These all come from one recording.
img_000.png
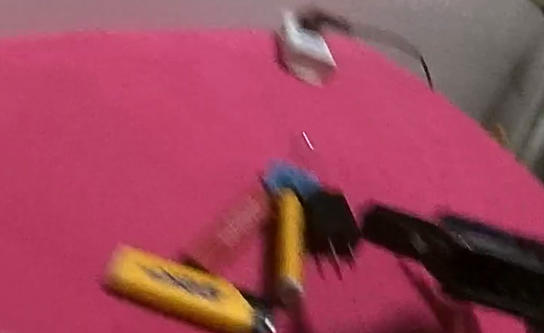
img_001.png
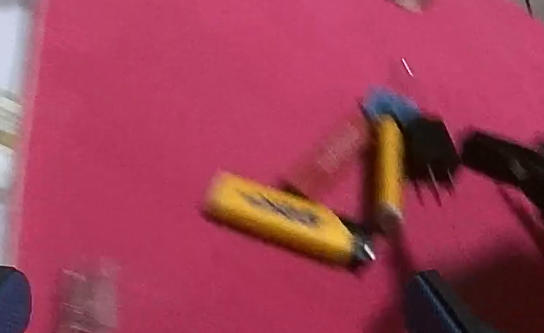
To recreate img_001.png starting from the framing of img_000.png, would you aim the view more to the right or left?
Left.

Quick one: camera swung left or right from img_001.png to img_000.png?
Right.

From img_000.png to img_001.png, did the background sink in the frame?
No.

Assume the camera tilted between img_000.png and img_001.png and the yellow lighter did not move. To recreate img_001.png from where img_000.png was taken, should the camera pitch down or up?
Down.

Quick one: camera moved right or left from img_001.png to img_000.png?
Right.

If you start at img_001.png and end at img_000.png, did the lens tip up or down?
Up.

